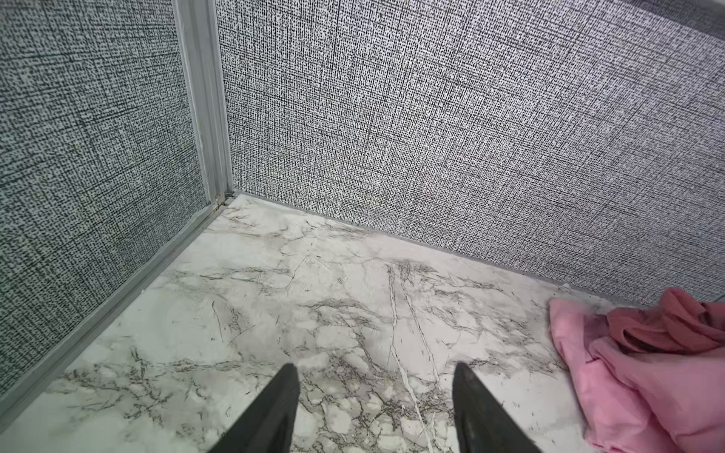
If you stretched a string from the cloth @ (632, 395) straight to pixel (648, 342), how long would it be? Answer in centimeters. 7.8
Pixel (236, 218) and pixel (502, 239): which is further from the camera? pixel (502, 239)
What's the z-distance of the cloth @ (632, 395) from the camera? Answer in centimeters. 37.4
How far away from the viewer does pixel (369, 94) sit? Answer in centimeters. 44.2
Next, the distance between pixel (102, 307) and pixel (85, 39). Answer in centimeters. 31.3
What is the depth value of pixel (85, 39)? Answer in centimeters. 27.2
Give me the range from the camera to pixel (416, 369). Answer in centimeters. 35.4
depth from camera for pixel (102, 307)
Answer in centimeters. 35.6
